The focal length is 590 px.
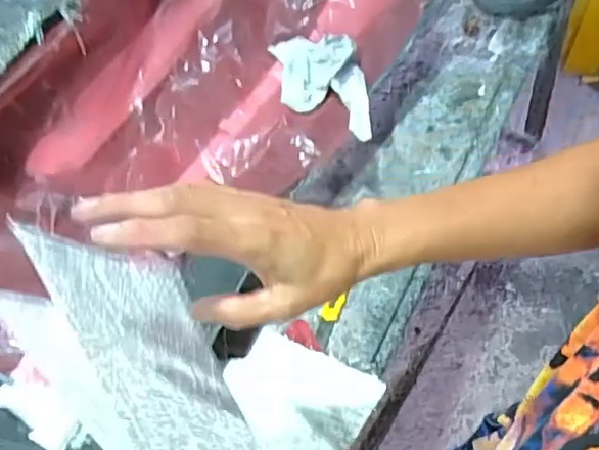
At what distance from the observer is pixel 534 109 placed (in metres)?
1.538

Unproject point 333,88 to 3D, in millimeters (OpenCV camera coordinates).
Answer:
(47, -163, 751)

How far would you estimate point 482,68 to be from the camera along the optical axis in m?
0.925

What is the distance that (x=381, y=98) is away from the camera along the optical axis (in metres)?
0.926

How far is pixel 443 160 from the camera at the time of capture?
0.852 meters

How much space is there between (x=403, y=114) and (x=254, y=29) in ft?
0.820

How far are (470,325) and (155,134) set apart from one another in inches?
39.08

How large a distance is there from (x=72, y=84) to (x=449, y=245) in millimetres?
465

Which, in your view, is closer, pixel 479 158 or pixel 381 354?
pixel 381 354

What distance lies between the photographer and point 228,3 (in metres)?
0.798

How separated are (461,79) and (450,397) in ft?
2.646

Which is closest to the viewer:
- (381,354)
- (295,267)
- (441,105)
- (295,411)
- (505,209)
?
(295,267)

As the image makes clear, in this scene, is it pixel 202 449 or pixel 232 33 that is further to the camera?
pixel 232 33

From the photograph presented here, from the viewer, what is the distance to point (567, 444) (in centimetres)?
30.6

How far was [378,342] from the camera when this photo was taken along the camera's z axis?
71.8cm

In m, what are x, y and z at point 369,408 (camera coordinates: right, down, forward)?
(0.079, 0.203, 0.631)

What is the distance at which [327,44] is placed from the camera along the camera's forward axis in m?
0.778

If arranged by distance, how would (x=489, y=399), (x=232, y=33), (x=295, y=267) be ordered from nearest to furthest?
(x=295, y=267), (x=232, y=33), (x=489, y=399)

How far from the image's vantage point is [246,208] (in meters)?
0.369

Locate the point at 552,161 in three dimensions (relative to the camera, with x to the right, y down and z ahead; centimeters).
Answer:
(18.4, -4.6, 41.7)

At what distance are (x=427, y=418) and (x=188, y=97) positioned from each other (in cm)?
95.5

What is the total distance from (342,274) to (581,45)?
1.771 metres

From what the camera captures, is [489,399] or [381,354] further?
[489,399]
